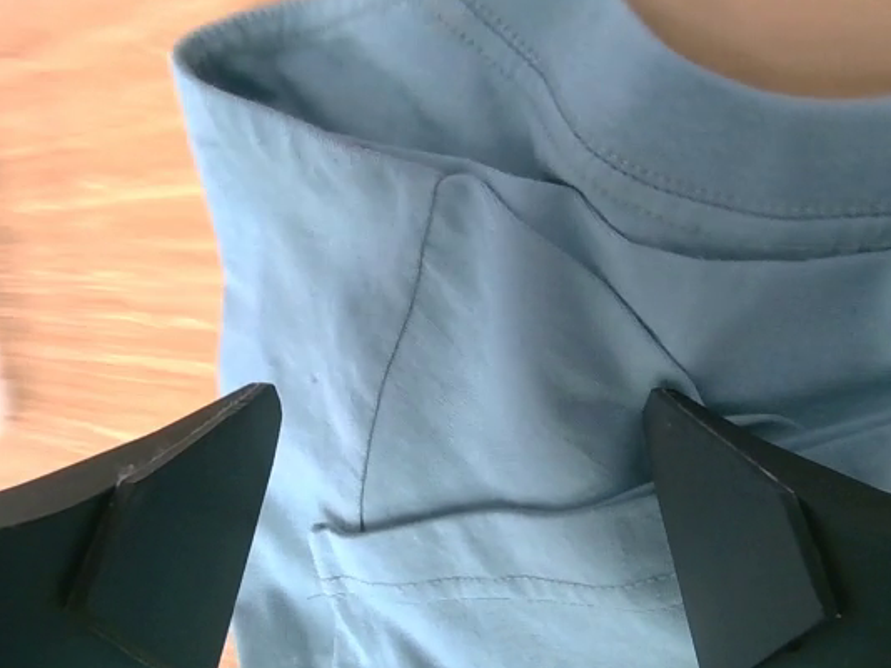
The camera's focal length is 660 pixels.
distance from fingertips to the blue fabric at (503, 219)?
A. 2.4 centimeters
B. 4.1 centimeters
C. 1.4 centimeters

B.

